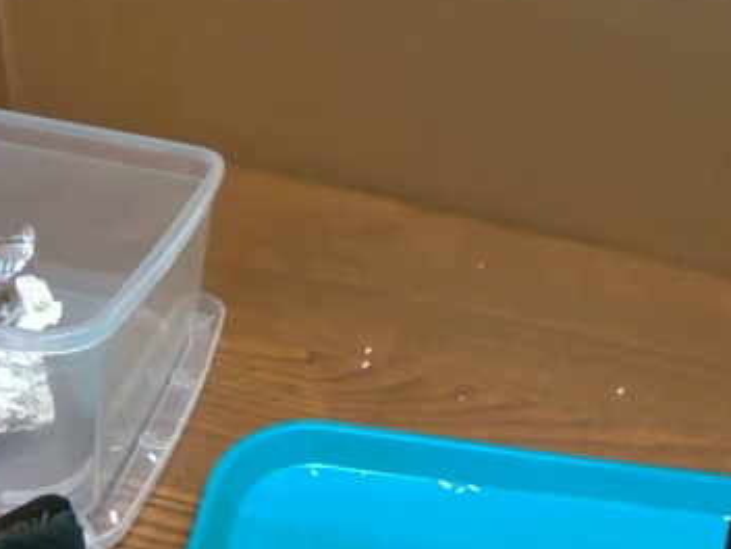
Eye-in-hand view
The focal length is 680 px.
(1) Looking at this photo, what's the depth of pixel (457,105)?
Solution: 572 millimetres from the camera.
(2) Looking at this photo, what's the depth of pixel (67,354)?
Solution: 219 millimetres from the camera.
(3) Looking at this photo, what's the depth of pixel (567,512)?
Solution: 306 millimetres from the camera.
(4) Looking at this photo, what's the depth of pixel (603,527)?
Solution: 300 millimetres from the camera.
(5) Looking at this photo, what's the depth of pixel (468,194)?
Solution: 609 millimetres from the camera.
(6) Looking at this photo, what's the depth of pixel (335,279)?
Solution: 463 millimetres from the camera.
